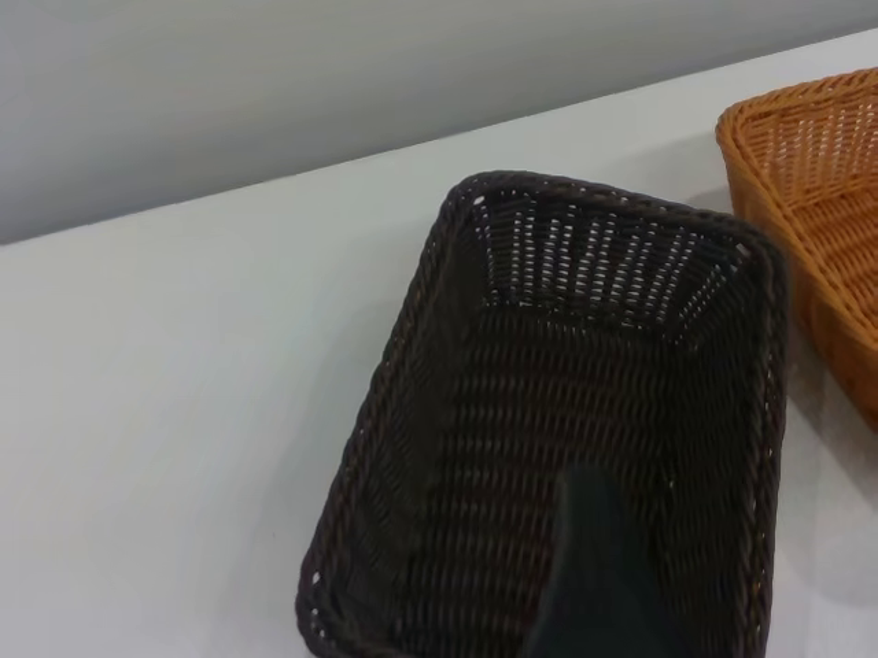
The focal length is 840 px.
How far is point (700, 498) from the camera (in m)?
0.448
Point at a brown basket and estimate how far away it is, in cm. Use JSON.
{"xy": [586, 322], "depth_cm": 56.0}
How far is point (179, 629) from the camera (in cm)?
46.4
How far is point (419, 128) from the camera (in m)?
0.729
